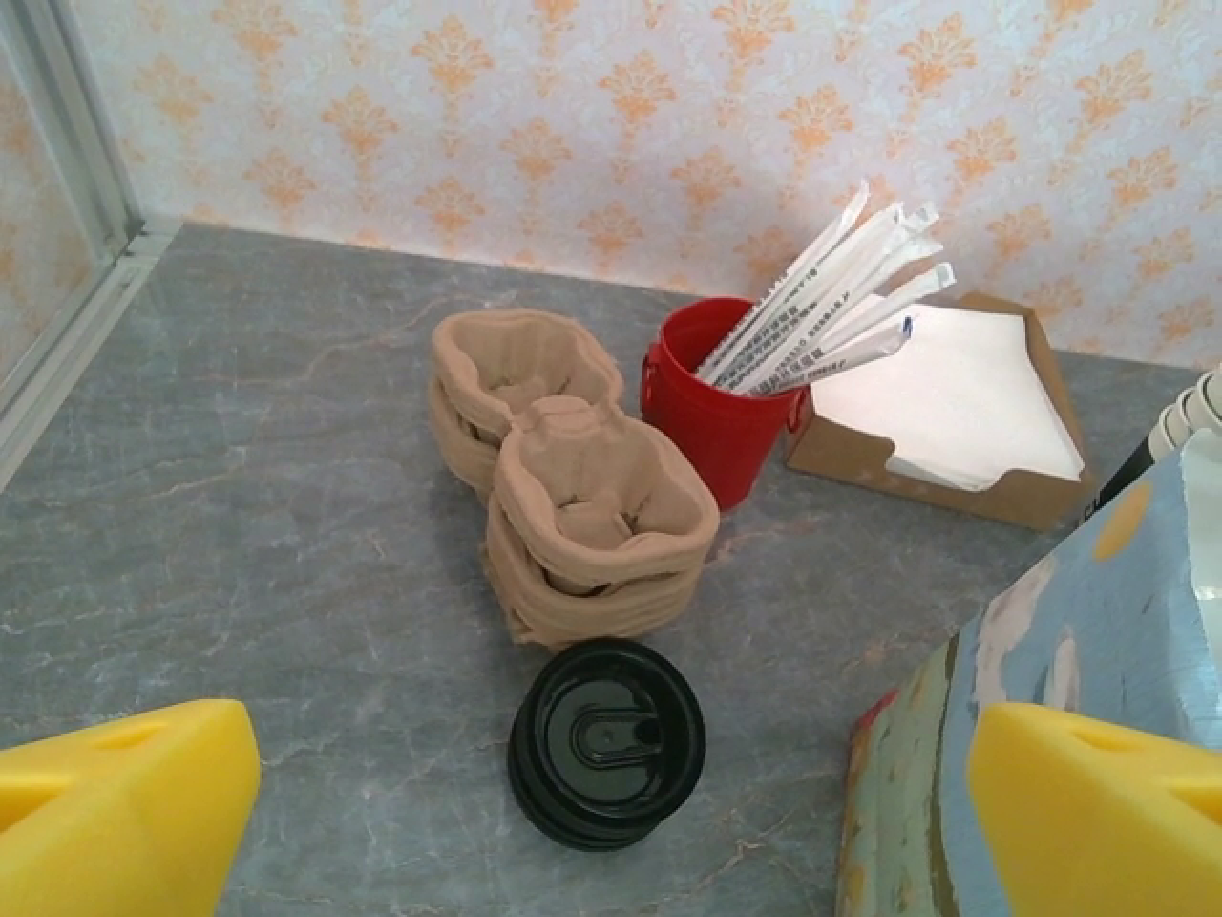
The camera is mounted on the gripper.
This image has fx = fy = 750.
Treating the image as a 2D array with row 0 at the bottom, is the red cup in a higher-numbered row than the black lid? yes
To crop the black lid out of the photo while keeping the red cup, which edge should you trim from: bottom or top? bottom
